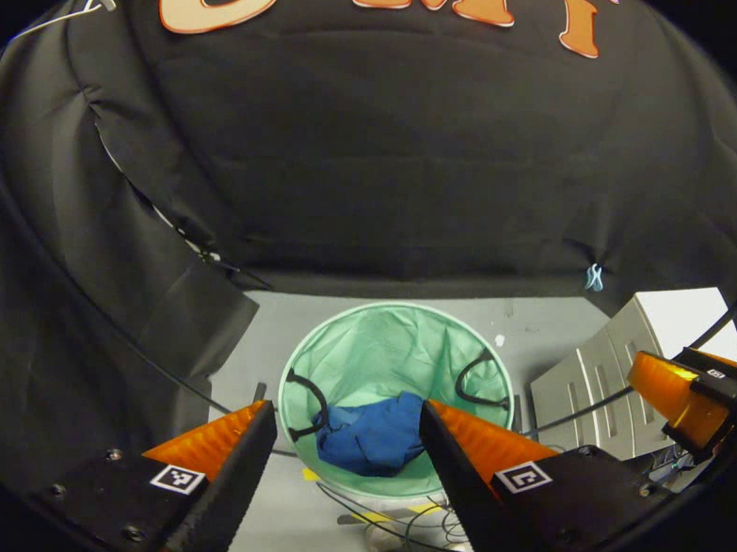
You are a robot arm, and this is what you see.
Please tell me the depth of the round mint-green laundry hamper located at (390, 344) as seen from the camera. (in m) Number only.
0.655
At what distance from the camera does the crumpled blue garment located at (372, 436) appear, in m? Number only.
0.621
Can you tell if the spot at (481, 274) is closer to the camera than the white cabinet located at (596, 382)? Answer yes or no.
no
Kindly provide the distance between the spot at (481, 274) and the white cabinet located at (596, 382). (in m) Number only.
0.665
Camera-wise, the spot at (272, 179) or the spot at (367, 60), which is closer?
spot at (367, 60)
